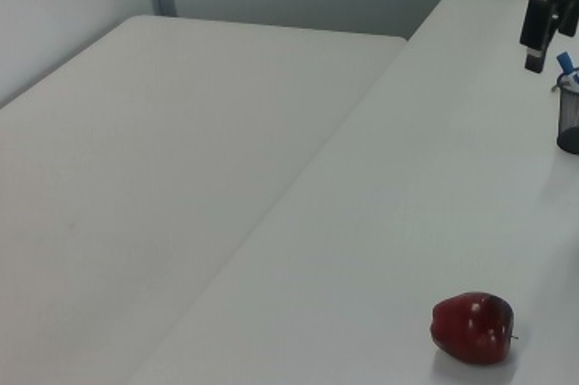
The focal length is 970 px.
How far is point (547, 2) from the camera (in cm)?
104.7
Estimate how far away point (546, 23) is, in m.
1.058
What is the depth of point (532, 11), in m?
1.060
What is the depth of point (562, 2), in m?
1.079
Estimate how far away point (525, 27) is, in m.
1.074
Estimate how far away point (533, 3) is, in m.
1.054
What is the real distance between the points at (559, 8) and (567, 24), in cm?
9.9
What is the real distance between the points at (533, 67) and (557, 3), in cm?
8.0
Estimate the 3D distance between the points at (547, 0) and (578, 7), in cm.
12.7
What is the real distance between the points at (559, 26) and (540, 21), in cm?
3.8
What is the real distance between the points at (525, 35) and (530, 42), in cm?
0.9
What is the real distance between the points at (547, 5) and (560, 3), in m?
0.038
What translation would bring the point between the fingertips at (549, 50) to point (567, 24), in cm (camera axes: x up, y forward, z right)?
3.5, 1.7, 2.4
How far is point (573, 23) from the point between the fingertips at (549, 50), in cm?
4.8
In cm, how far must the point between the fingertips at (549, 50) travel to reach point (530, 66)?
5.7
